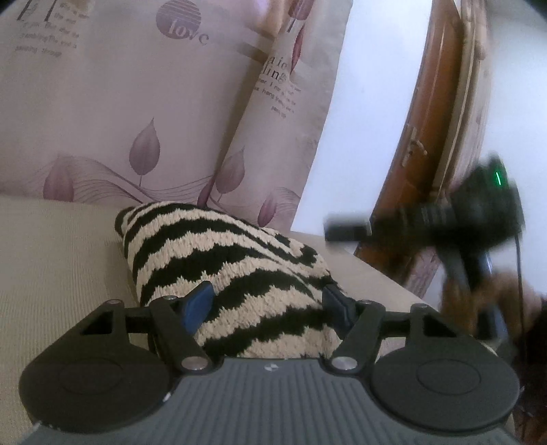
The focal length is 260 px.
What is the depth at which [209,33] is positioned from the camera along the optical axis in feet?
0.99

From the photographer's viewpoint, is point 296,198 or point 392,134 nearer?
point 296,198

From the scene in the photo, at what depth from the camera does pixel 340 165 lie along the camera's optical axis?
0.63m

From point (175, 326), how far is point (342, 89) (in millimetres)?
616

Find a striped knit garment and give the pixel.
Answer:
[219,267]

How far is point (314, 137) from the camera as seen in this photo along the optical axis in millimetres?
515

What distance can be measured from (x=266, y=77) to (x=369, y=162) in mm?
474

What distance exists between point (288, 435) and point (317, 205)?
0.63 m

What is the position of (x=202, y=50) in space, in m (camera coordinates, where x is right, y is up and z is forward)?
(-0.108, 0.284, 0.313)

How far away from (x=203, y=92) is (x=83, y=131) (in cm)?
19.9

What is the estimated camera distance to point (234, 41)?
332 millimetres

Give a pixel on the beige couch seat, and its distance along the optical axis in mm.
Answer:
(62, 260), 167 mm

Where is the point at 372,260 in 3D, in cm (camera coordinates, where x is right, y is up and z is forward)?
(43.1, -12.4, 100.9)

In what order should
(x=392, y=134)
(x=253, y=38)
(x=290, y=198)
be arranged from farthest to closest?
(x=392, y=134), (x=290, y=198), (x=253, y=38)

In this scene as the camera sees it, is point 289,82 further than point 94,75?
Yes

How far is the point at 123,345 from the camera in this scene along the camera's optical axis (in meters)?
0.06

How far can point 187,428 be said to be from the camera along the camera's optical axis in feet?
0.12

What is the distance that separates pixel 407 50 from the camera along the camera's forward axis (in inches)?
23.91

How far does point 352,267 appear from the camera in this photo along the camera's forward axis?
52.4cm
